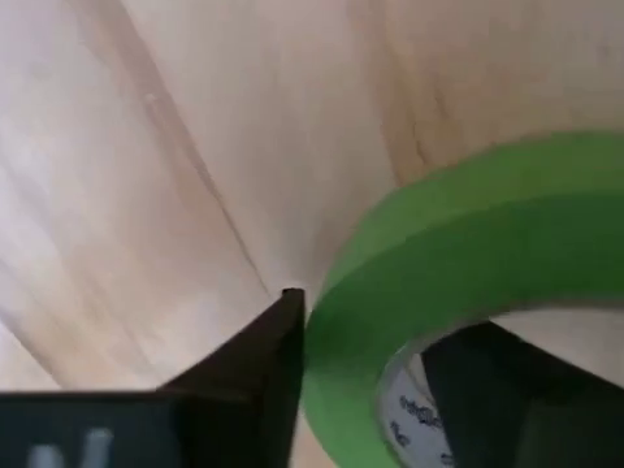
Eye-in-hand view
1. If I'm looking through this camera, how far away is the surface at (303, 360)? Tell me briefly.
About 9.5 centimeters from the camera.
2. Need depth of the surface at (225, 336) from the camera. Tell me briefly.
Depth: 14.0 centimeters.
3. What's the straight distance from the surface at (20, 164) over to the surface at (303, 360)? Tell me briefly.
The distance is about 10.4 centimeters.
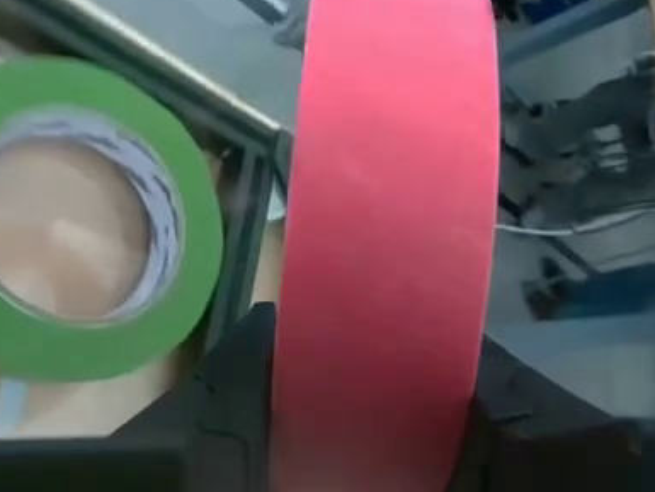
4. If I'm looking through this camera, how far away is the red-pink tape roll located at (388, 210)? Tell me briefly.
About 6.9 centimeters from the camera.
5. Need depth of the green tape roll located at (51, 223) from the camera. Tell me briefly.
Depth: 21.1 centimeters.
6. What's the straight distance from the green tape roll located at (51, 223) over to the surface at (516, 244)? Tell me briefly.
The distance is about 228.9 centimeters.
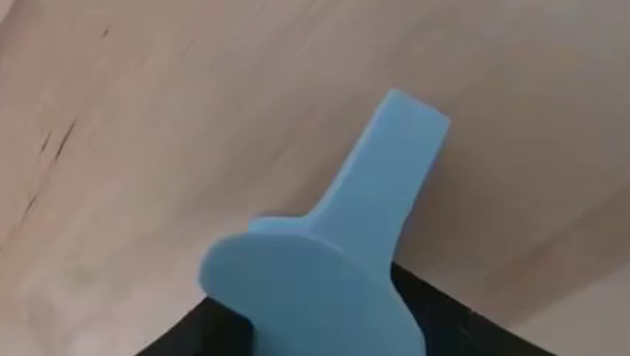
7. If I'm looking through this camera, how far away is the light-blue stapler remover located at (323, 280)? Tell me briefly.
About 7.4 centimeters from the camera.
8. Need depth of the surface at (372, 56) from the camera. Tell me briefly.
Depth: 9.9 centimeters.
9. What's the straight distance from the light-blue stapler remover located at (323, 280) over to the surface at (560, 349)? Tell me briefly.
The distance is about 6.9 centimeters.
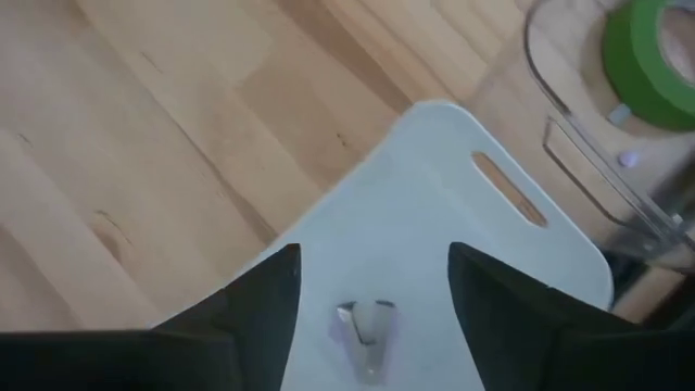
10. If I'm looking through this camera, how far away is the small metal stapler remover located at (366, 322)? Tell me briefly.
About 23.4 centimeters from the camera.
11. Need depth of the white tray located at (456, 206) from the camera. Tell me briefly.
Depth: 23.5 centimeters.
12. What's the straight distance from the surface at (488, 29) over to the small metal stapler remover located at (366, 322)? Tell me briefly.
The distance is about 23.3 centimeters.
